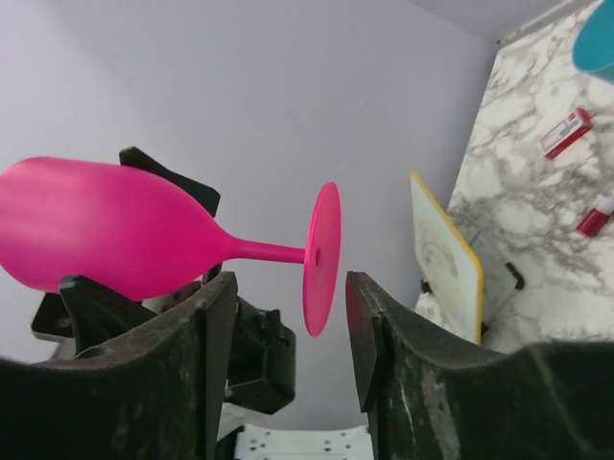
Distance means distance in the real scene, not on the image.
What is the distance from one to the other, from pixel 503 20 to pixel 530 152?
323mm

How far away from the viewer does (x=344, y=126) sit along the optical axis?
2.549 feet

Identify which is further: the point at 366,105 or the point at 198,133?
the point at 366,105

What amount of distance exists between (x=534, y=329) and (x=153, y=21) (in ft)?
2.65

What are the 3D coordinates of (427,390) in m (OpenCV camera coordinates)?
(0.017, 0.023, 0.054)

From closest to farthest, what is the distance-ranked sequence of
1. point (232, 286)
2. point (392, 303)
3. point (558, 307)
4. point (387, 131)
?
point (392, 303)
point (232, 286)
point (558, 307)
point (387, 131)

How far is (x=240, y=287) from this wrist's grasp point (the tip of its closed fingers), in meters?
0.64

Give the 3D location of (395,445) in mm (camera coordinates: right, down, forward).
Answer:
(17, 43, 75)

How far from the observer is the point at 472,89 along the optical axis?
82.6cm

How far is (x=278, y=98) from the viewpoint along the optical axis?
2.441 ft

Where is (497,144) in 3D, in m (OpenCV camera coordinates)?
(0.351, -0.163, 0.697)

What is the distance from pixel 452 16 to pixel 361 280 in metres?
0.85

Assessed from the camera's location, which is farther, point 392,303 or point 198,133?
point 198,133

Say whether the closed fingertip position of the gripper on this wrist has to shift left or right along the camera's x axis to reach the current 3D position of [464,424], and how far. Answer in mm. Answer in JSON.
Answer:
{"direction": "right", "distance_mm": 28}

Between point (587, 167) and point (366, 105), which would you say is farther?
point (366, 105)

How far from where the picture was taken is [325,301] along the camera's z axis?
0.587 feet

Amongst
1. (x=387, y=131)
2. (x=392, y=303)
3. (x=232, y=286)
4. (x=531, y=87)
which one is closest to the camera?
(x=392, y=303)

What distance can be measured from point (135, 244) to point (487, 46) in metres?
0.90

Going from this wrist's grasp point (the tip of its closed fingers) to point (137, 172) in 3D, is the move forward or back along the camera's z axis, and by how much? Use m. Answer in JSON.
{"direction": "forward", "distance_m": 0.044}

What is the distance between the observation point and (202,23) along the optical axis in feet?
2.31

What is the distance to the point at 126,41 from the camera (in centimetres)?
68.1

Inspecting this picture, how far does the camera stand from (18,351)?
67.7 cm

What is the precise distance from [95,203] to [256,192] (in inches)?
22.89

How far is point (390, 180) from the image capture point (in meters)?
0.81

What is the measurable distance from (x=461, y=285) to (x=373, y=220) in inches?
12.02

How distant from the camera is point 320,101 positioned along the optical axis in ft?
2.50

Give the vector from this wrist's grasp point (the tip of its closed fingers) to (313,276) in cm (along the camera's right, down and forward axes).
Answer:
(0.9, 0.1, 1.0)
